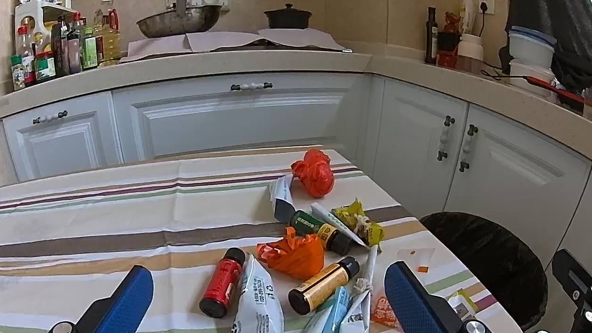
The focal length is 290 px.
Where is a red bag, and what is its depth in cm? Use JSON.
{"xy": [314, 172], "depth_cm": 36.9}
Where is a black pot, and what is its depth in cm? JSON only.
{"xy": [281, 18], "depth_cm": 95.9}
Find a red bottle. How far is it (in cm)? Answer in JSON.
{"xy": [215, 302], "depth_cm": 20.8}
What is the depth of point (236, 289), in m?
0.246
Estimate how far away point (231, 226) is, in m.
0.330
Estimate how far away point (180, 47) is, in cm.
77.9
